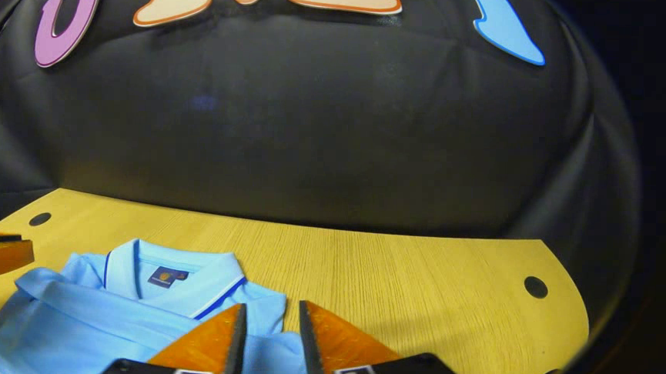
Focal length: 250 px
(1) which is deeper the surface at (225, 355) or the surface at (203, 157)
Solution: The surface at (203, 157)
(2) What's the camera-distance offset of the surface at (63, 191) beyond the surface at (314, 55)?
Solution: Around 5.2 cm
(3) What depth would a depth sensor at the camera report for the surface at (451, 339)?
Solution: Around 18.2 cm
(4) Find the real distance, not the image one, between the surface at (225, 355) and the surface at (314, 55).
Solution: Around 32.1 cm
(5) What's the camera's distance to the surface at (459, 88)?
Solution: Around 28.1 cm
